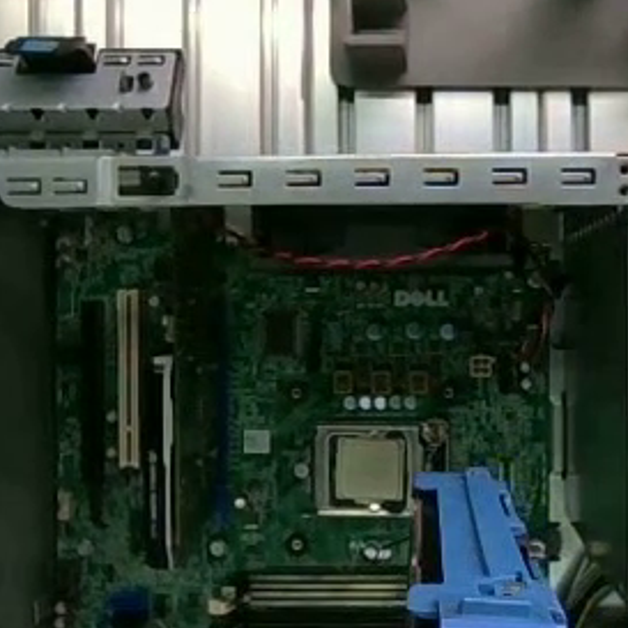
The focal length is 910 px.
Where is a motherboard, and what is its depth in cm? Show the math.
Position in the image: (256, 399)
Opposite edges: (58, 472), (550, 472)
Span in the image = 550 - 58 = 492 px
Actual span ≈ 24.2 cm
Depth = focal length * actual span / span in the image = 910 * 24.2 / 492 = 44.8 cm
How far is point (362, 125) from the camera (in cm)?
46.2
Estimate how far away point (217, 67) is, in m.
0.46
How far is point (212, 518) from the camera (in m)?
0.43
